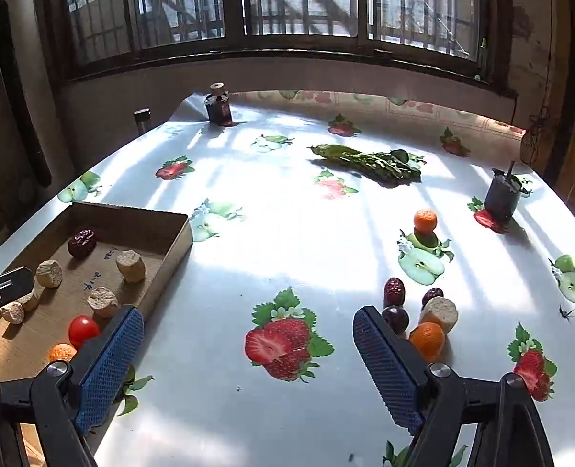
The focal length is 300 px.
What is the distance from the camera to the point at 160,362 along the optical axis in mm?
212

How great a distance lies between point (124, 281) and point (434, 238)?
1.212ft

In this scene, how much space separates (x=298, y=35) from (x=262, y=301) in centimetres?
132.6

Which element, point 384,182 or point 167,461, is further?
point 384,182

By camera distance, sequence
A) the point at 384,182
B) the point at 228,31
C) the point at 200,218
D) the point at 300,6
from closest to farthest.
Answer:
the point at 200,218 → the point at 384,182 → the point at 300,6 → the point at 228,31

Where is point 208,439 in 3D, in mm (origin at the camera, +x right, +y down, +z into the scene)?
(-51, 149, 167)

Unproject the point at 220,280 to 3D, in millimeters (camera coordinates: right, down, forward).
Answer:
(-67, 48, 287)

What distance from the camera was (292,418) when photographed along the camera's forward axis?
0.607ft

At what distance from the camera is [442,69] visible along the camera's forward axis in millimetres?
1029

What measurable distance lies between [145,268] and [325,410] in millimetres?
220

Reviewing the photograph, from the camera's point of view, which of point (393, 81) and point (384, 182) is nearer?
point (384, 182)

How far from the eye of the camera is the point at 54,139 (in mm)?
1383

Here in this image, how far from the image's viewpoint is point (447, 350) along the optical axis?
224 millimetres

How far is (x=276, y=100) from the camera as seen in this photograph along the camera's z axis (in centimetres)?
66.9

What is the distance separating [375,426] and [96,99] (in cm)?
195.9

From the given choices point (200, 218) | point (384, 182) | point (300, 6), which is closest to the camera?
point (200, 218)

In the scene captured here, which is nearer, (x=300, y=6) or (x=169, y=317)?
(x=169, y=317)

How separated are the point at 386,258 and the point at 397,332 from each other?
0.100 m

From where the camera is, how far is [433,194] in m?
0.418

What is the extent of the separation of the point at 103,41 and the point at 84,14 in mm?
275

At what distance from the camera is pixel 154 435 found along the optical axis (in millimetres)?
163

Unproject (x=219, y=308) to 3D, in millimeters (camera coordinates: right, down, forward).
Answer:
(-62, 70, 260)

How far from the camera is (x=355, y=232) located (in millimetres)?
347
